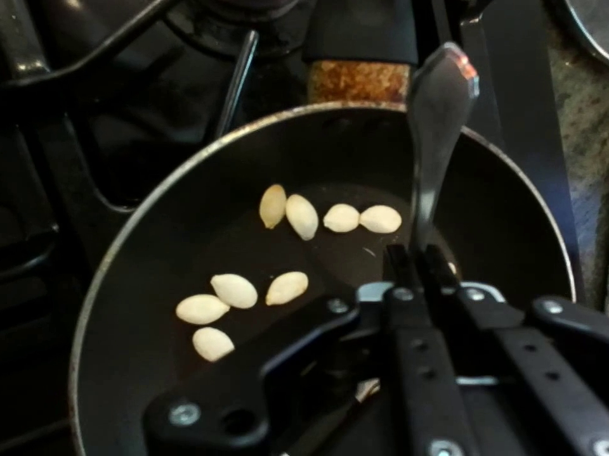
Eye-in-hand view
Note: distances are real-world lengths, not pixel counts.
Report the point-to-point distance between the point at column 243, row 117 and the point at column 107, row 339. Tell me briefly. 13.3 cm
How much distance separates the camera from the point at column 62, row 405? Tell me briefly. 20.4 cm from the camera.
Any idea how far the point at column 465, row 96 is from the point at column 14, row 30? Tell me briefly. roughly 17.9 cm
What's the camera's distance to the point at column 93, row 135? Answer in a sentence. The camera is 23.0 cm from the point at column 93, row 135.
